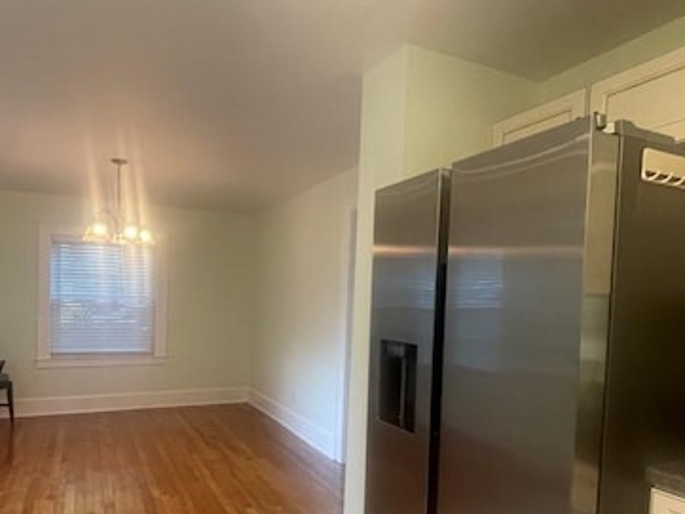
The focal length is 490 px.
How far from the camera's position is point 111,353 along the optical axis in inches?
203

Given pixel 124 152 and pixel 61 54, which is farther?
pixel 124 152

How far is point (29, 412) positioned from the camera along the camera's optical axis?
4.63 m

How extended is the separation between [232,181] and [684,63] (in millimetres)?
3406

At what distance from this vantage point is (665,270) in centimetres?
130

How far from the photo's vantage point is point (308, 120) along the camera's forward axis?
295 cm

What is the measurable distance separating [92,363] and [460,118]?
4.63 meters

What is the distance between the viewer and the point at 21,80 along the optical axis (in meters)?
2.35

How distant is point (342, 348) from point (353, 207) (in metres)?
1.13

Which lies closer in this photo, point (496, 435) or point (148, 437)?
point (496, 435)

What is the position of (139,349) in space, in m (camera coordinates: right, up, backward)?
(-2.36, -1.09, -5.31)

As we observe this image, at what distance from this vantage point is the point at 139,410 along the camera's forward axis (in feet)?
16.7

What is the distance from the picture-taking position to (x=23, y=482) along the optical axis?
298cm

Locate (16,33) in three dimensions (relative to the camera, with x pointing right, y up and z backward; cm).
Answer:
(-131, 87, -195)

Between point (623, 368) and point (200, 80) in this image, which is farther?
point (200, 80)

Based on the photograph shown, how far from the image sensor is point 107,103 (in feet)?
8.65

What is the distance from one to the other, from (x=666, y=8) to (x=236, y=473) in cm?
346

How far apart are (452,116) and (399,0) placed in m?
0.56

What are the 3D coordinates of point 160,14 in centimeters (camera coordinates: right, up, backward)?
(-69, 88, -187)

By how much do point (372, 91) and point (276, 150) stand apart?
4.33 feet

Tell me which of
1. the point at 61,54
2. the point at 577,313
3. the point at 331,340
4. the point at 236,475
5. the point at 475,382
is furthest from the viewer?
the point at 331,340

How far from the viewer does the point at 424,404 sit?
1615mm

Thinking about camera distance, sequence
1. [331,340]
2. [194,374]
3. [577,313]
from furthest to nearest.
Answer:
[194,374] → [331,340] → [577,313]
